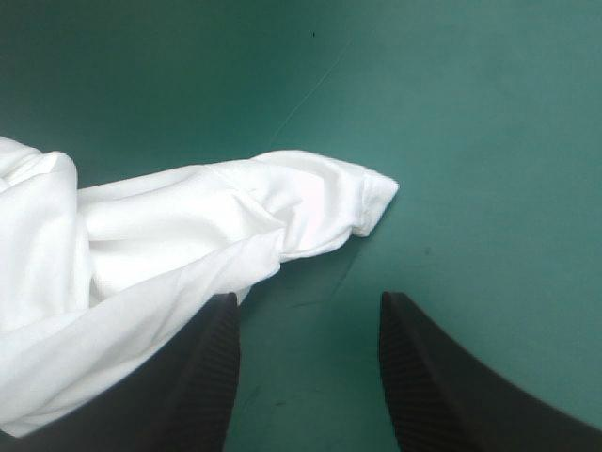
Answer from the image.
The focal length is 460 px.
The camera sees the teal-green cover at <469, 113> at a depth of 25.0 centimeters.
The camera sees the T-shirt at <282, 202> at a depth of 22.3 centimeters.
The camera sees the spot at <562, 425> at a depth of 6.5 centimeters.
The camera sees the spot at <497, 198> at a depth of 23.7 centimeters.
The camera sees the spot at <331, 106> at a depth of 26.2 centimeters.
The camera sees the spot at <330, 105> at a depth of 26.3 centimeters.
